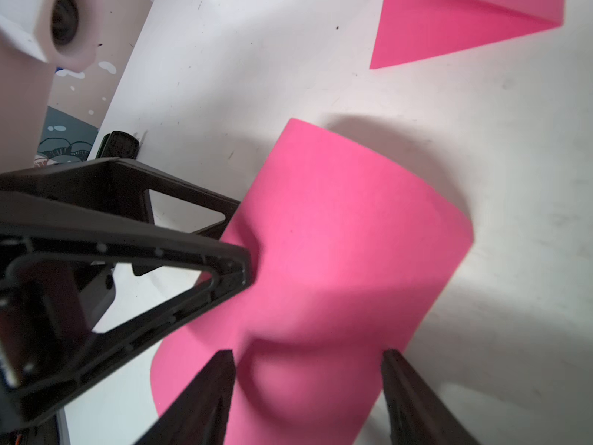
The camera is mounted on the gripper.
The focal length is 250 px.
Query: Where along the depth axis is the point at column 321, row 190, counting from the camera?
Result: About 9.5 centimeters
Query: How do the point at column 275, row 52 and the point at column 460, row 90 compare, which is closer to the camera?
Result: The point at column 460, row 90
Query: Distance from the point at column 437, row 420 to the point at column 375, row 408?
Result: About 4.3 centimeters
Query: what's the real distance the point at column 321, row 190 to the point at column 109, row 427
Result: About 26.0 centimeters
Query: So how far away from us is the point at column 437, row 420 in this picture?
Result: About 6.2 centimeters
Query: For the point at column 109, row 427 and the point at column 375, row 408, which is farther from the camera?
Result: The point at column 109, row 427
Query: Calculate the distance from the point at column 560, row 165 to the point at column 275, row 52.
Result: About 18.7 centimeters
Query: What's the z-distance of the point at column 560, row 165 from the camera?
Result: About 7.9 centimeters
